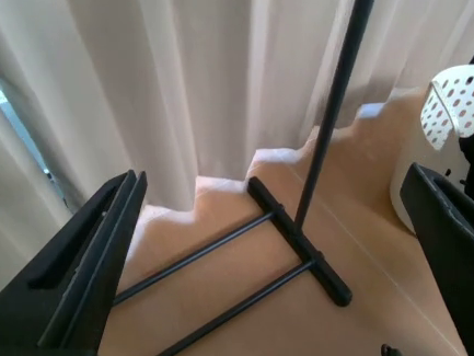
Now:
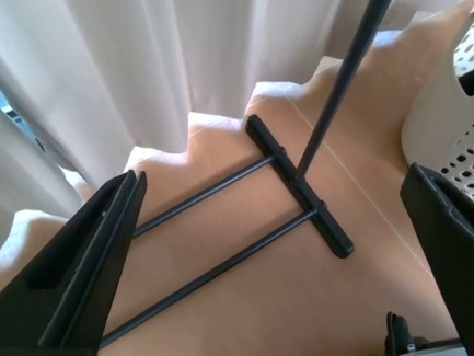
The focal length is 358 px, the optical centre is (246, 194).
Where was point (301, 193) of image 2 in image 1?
[299, 245]
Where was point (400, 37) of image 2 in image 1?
[382, 109]
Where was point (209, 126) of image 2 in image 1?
[214, 188]
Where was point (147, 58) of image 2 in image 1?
[161, 124]
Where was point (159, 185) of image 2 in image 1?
[167, 240]
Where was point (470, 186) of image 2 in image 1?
hidden
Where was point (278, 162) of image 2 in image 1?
[277, 218]
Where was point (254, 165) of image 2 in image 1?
[255, 221]
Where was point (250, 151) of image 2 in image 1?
[251, 209]
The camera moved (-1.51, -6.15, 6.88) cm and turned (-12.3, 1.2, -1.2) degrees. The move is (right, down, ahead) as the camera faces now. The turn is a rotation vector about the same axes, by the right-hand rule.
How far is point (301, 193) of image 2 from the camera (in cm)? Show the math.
In image 1: (299, 245)
Lens distortion: small
Corrected for the turn = (299, 245) rotated by (12.3, -1.2, 1.2) degrees = (291, 169)
Shift in y = 169 − 193 = -24 px
Pixels from centre = 169 − 194 = -25 px
Depth = (focal length × move down − pixels from centre × move ahead) ÷ shift = (358 × (-6.15) − (-25) × 6.88) ÷ (-24) = (-2201.7 − (-172)) ÷ (-24) = -2029.7 ÷ (-24) = 84.6 cm
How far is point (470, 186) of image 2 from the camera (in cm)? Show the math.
In image 1: hidden, so can't triangulate
Depth by eye ≈ 77.7 cm
